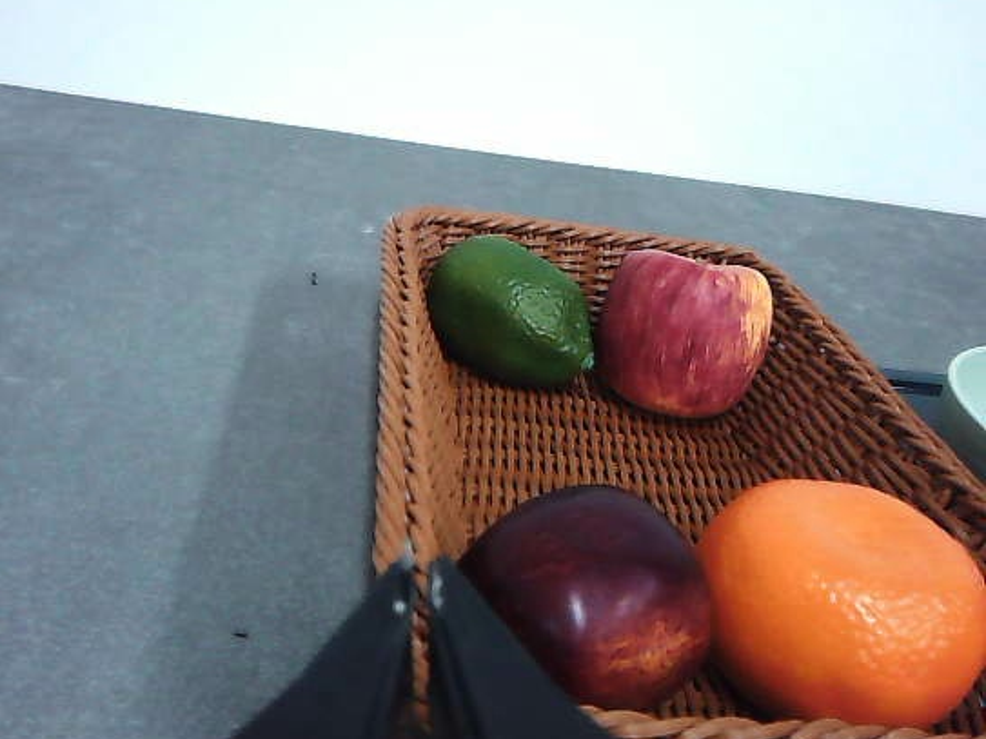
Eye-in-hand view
estimated width of the green fruit seen at 512,311 (inches): 2.3
est. distance the apple seen at 687,331 to the orange fruit seen at 841,598 (inches): 5.7
shallower of the dark red fruit seen at 596,591 and the green fruit seen at 512,311: dark red fruit
